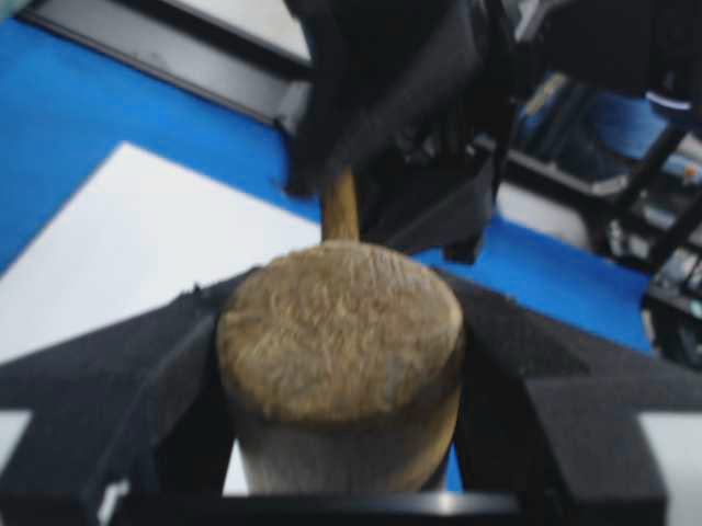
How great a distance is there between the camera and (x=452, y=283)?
0.14 meters

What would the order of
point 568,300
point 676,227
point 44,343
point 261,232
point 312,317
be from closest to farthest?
point 312,317
point 44,343
point 261,232
point 568,300
point 676,227

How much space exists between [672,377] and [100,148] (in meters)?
0.53

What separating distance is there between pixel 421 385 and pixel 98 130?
51.8cm

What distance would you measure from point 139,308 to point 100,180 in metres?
0.13

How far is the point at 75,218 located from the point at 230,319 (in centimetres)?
39.6

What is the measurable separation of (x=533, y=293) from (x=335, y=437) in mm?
550

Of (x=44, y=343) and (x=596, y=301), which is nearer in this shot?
(x=44, y=343)

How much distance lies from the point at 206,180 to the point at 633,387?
51.0 centimetres

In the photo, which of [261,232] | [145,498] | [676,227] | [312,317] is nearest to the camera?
[145,498]

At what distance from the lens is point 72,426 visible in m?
0.09

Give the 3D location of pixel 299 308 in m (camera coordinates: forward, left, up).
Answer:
(0.118, 0.007, -0.008)

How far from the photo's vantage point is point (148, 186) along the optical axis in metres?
0.53

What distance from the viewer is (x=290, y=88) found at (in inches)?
28.09

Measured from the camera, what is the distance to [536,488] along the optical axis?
86mm

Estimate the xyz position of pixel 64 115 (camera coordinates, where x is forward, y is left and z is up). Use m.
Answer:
(0.561, 0.222, 0.116)

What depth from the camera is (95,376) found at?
94 millimetres

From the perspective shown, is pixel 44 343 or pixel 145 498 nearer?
pixel 145 498

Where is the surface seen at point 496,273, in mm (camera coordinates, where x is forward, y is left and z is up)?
(624, -140, -13)

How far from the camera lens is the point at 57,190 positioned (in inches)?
19.44

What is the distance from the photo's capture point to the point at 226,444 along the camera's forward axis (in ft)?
0.44

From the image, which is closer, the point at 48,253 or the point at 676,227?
the point at 48,253

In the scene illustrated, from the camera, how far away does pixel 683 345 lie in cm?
66.7
